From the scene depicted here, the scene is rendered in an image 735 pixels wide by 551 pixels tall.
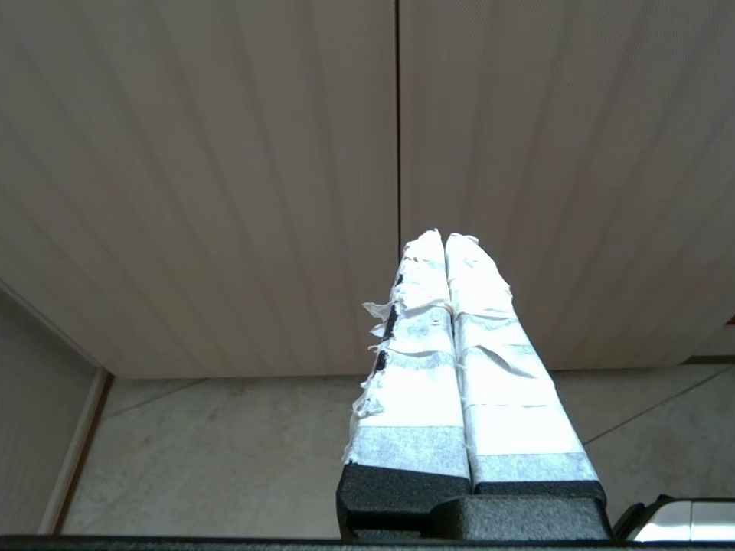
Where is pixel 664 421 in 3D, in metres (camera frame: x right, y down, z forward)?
(0.450, 0.221, 0.724)

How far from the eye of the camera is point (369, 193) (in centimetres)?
43.3

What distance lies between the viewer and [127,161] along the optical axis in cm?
41.0

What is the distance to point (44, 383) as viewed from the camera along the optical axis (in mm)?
680

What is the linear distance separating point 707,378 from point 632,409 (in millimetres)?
143

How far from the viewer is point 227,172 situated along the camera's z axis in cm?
41.7

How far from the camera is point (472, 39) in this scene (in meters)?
0.316

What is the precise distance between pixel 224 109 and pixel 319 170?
8.5 cm

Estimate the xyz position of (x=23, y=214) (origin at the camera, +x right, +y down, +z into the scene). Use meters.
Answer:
(-0.307, -0.054, 0.465)

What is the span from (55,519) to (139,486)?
105 millimetres

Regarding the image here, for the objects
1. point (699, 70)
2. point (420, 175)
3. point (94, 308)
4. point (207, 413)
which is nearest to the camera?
point (699, 70)

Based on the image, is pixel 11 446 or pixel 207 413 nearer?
pixel 11 446

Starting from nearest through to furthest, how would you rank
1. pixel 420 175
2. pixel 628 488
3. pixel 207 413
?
pixel 420 175 < pixel 628 488 < pixel 207 413

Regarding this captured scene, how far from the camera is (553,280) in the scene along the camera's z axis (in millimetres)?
538

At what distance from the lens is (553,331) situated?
0.635 metres

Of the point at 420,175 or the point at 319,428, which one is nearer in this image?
the point at 420,175

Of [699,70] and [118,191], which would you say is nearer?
[699,70]

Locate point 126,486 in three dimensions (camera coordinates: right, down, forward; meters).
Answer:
(-0.341, 0.299, 0.725)

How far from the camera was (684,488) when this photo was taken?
0.678 meters

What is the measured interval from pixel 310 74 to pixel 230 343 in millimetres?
425

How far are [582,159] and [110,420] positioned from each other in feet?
2.461

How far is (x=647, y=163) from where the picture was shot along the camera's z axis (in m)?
0.396

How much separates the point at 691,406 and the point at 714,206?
0.440 m
